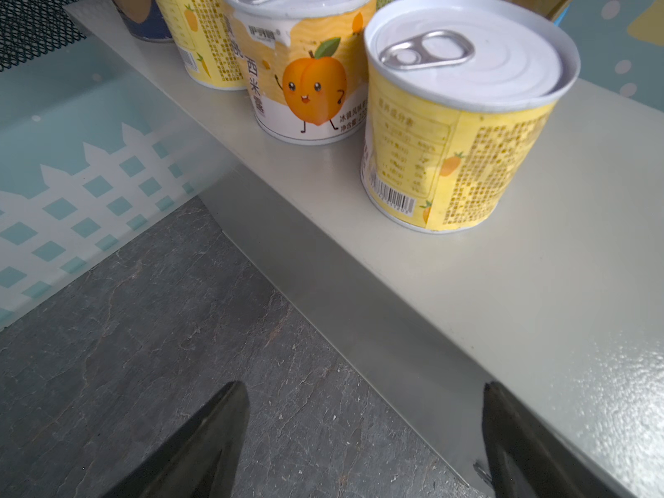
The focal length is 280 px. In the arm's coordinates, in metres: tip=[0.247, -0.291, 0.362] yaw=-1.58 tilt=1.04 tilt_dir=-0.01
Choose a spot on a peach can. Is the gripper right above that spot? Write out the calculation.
Peach can: pixel (299, 40)
Spot straight below the gripper: (357, 425)
Gap right in the picture ~ -0.025 m
Gap up in the picture ~ 0.123 m
Picture right, in the arm's axes = (cos(yaw), sin(yaw)) = (cos(-1.58), sin(-1.58)) = (-0.009, -1.000)
Picture up, in the arm's axes = (-sin(yaw), cos(yaw)) = (1.000, -0.009)
Move = gap right * picture right + gap up * picture up = -0.025 * (-0.009, -1.000) + 0.123 * (1.000, -0.009) = (0.123, 0.024) m
Target = tip + move = (0.247, -0.291) + (0.123, 0.024) = (0.370, -0.267) m
Distance to move = sqrt(0.123**2 + 0.024**2) = 0.125 m
Lined up (within 0.02 m)? 0.125 >= 0.02, so no
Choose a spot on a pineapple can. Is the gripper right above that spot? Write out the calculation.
Pineapple can: pixel (473, 64)
Spot straight below the gripper: (357, 425)
Gap right in the picture ~ 0.039 m
Gap up in the picture ~ 0.091 m
Picture right, in the arm's axes = (cos(yaw), sin(yaw)) = (cos(-1.58), sin(-1.58)) = (-0.009, -1.000)
Picture up, in the arm's axes = (-sin(yaw), cos(yaw)) = (1.000, -0.009)
Move = gap right * picture right + gap up * picture up = 0.039 * (-0.009, -1.000) + 0.091 * (1.000, -0.009) = (0.091, -0.040) m
Target = tip + move = (0.247, -0.291) + (0.091, -0.040) = (0.338, -0.331) m
Distance to move = sqrt(0.091**2 + (-0.040)**2) = 0.099 m
Lined up (within 0.02 m)? 0.099 >= 0.02, so no
